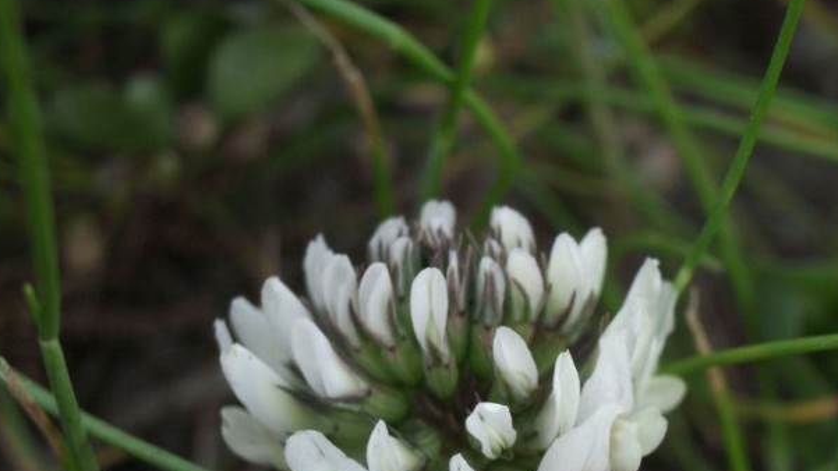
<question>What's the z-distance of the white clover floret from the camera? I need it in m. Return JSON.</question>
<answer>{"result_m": 0.109}</answer>
